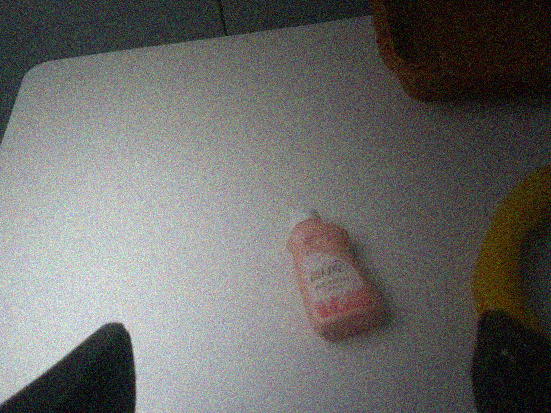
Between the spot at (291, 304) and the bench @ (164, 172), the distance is 214 millimeters.
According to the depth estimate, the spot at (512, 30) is 564 millimeters from the camera.
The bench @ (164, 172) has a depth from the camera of 482 millimeters.
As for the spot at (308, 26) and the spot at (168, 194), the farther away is the spot at (308, 26).
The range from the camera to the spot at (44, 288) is 400 millimeters.
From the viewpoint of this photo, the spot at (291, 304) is 371 millimeters away.
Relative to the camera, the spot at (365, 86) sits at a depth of 544 millimeters.
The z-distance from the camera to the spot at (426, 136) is 481 millimeters.
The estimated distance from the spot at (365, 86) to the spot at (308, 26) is 159 millimeters.
